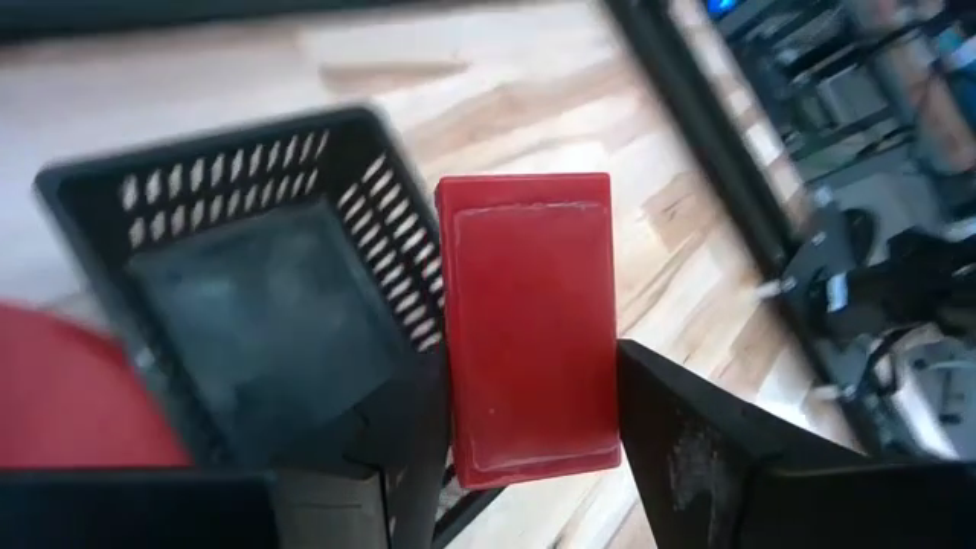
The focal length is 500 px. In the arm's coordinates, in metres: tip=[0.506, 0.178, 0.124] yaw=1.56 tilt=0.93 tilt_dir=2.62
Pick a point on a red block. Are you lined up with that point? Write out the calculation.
Red block: pixel (525, 330)
Going straight down, the gripper lands at: (536, 365)
Error right in the picture ~ -0.012 m
Error up in the picture ~ 0.003 m
Picture right, in the arm's axes = (cos(yaw), sin(yaw)) = (cos(1.56), sin(1.56)) = (0.011, 1.000)
Picture up, in the arm's axes = (-sin(yaw), cos(yaw)) = (-1.000, 0.011)
Move = error right * picture right + error up * picture up = -0.012 * (0.011, 1.000) + 0.003 * (-1.000, 0.011) = (-0.003, -0.012) m
Target = tip + move = (0.506, 0.178) + (-0.003, -0.012) = (0.503, 0.166) m
Length of the move = sqrt((-0.003)**2 + (-0.012)**2) = 0.012 m
Lined up (within 0.02 m)? 0.012 < 0.02, so yes
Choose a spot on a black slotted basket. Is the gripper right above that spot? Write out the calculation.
Black slotted basket: pixel (261, 290)
Going straight down, the gripper lands at: (536, 365)
Error right in the picture ~ -0.045 m
Error up in the picture ~ 0.053 m
Picture right, in the arm's axes = (cos(yaw), sin(yaw)) = (cos(1.56), sin(1.56)) = (0.011, 1.000)
Picture up, in the arm's axes = (-sin(yaw), cos(yaw)) = (-1.000, 0.011)
Move = error right * picture right + error up * picture up = -0.045 * (0.011, 1.000) + 0.053 * (-1.000, 0.011) = (-0.053, -0.044) m
Target = tip + move = (0.506, 0.178) + (-0.053, -0.044) = (0.453, 0.134) m
Length of the move = sqrt((-0.053)**2 + (-0.044)**2) = 0.069 m
Lined up (within 0.02 m)? 0.069 >= 0.02, so no
